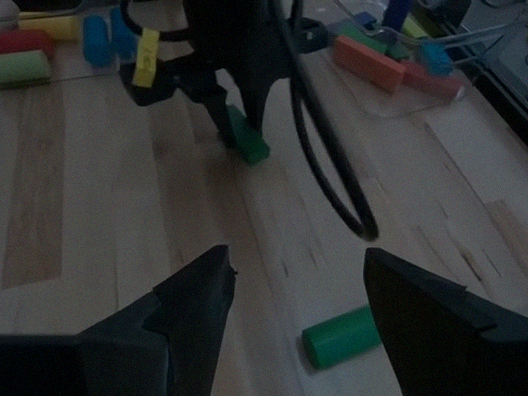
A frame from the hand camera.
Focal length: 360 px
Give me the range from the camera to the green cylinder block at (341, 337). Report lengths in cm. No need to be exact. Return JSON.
{"estimate_cm": 25}

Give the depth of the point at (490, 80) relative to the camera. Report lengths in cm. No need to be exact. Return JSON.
{"estimate_cm": 43}

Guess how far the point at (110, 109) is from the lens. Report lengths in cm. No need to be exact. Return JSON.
{"estimate_cm": 40}

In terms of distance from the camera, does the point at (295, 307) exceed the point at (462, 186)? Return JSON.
{"estimate": false}

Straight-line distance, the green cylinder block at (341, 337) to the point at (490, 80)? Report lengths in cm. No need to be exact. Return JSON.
{"estimate_cm": 37}

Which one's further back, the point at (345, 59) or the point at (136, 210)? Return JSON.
{"estimate": "point at (345, 59)"}

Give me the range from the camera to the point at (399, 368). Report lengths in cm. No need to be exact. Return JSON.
{"estimate_cm": 8}

